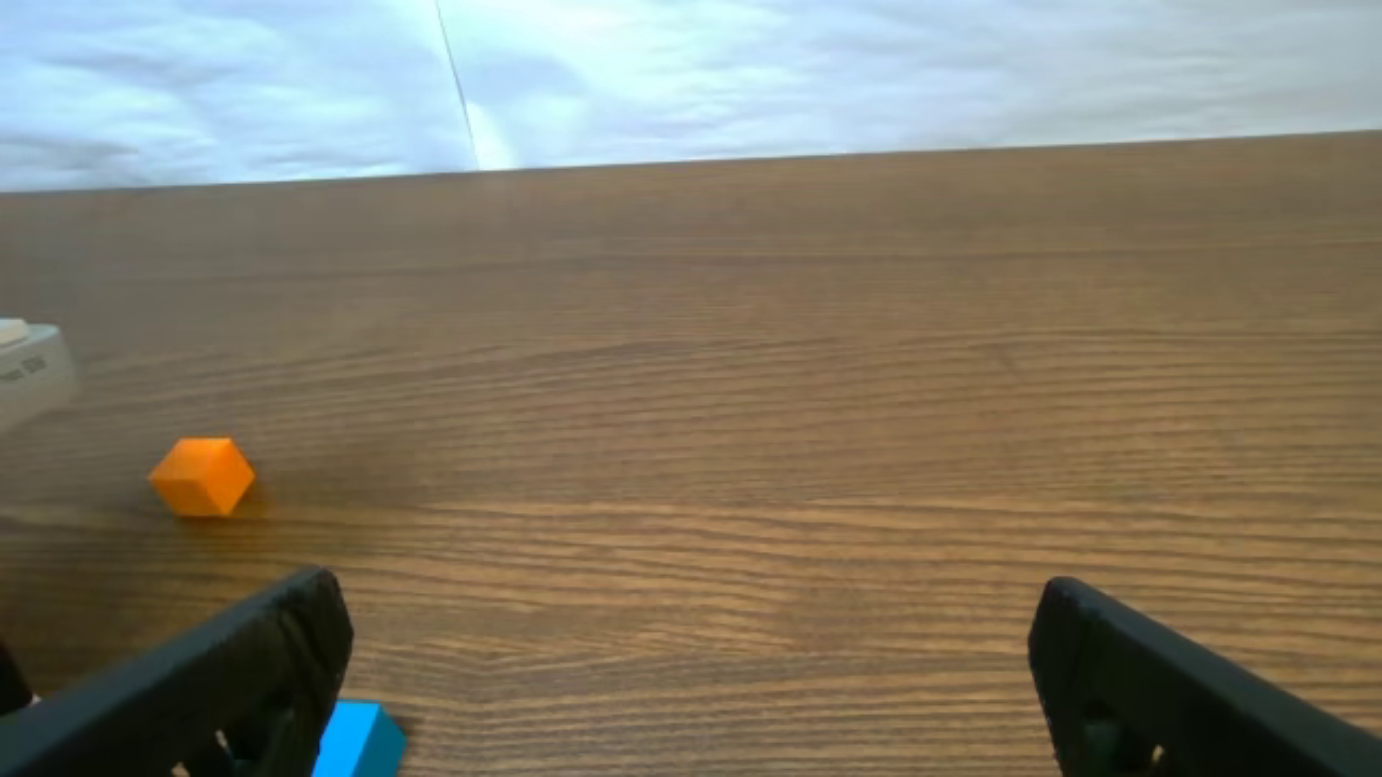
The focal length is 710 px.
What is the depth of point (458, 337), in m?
0.435
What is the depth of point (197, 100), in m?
0.607
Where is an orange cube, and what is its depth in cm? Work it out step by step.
Pixel: (204, 475)
Endpoints: (172, 509), (235, 446)
Size in the image = √((235 - 172)² + (509 - 446)²) = 89 px
Actual size ≈ 4.0 cm
Depth = focal length · actual size / size in the image = 710 · 4.0 / 89 = 31.9 cm
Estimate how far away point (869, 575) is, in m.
0.282
